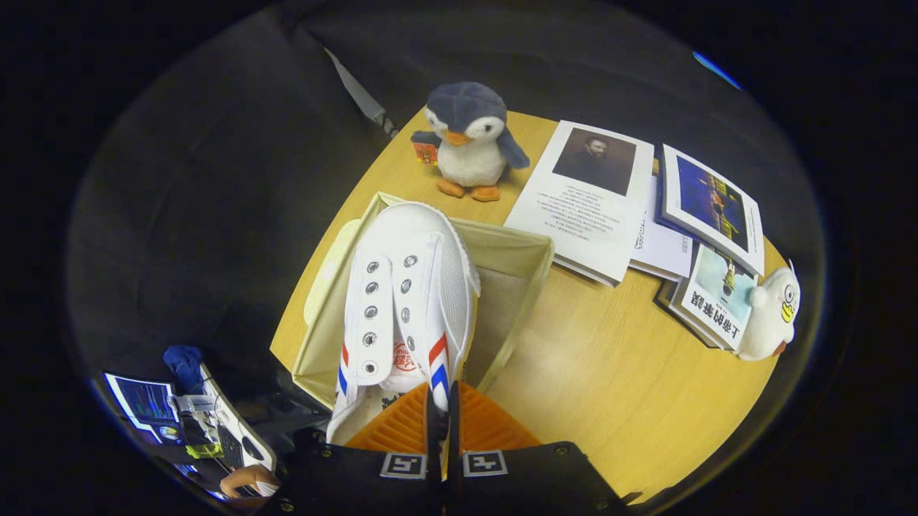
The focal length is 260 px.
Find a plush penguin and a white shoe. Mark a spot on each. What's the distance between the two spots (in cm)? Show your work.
Plush penguin: pixel (465, 108), depth ≈ 23.1 cm
White shoe: pixel (413, 278), depth ≈ 14.0 cm
Difference in the image plane ≈ 22.7 cm
Depth difference = 23.1 - 14.0 = 9.1 cm
Distance = √(difference in the image plane² + depth difference²) = √(22.7² + 9.1²) = 24.5 cm
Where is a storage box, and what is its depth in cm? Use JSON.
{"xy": [511, 253], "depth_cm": 26.6}
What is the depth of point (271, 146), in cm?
58.2
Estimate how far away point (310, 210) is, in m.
0.86
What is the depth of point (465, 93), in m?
0.22
